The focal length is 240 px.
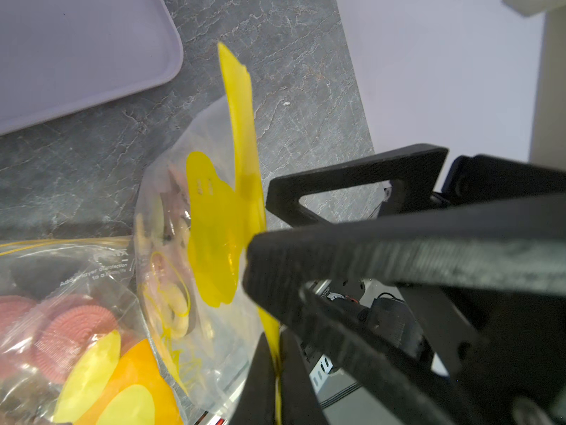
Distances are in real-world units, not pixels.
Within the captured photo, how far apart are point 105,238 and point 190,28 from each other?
0.206 m

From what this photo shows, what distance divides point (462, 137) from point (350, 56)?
23.1 centimetres

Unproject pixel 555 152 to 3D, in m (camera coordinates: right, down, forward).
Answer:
(0.394, -0.082, 0.363)

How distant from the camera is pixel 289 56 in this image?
12.74 inches

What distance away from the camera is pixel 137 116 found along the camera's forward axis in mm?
205

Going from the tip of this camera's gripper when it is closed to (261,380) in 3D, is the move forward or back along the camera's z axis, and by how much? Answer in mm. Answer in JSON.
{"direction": "back", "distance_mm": 27}

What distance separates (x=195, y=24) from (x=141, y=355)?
0.289 m

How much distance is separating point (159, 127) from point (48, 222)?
0.111m

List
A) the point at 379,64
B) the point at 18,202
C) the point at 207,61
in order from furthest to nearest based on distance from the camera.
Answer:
the point at 379,64
the point at 207,61
the point at 18,202

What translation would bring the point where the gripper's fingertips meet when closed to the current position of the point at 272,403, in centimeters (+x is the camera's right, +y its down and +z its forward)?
(0.1, -0.1, -3.1)

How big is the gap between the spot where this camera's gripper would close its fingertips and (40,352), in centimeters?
15.4

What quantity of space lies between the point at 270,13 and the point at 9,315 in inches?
14.61

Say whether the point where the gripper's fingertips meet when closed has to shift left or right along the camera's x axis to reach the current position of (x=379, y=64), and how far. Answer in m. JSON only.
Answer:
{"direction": "right", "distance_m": 0.171}

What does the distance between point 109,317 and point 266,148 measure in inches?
8.81

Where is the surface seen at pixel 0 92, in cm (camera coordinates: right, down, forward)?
(-18.9, -7.5, 14.9)

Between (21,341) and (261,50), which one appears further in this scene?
(261,50)

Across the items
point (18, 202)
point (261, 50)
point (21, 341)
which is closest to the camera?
point (21, 341)

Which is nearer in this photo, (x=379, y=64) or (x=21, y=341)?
(x=21, y=341)

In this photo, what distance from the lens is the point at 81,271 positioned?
0.182 metres

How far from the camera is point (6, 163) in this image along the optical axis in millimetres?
155

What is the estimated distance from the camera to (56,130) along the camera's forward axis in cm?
17.1

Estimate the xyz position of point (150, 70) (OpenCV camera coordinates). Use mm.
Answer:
(-120, -120, 209)

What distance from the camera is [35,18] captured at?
0.160 meters

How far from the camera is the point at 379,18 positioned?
39.4 centimetres

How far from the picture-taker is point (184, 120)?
0.232m

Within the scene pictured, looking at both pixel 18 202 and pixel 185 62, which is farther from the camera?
pixel 185 62

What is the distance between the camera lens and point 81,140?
0.593ft
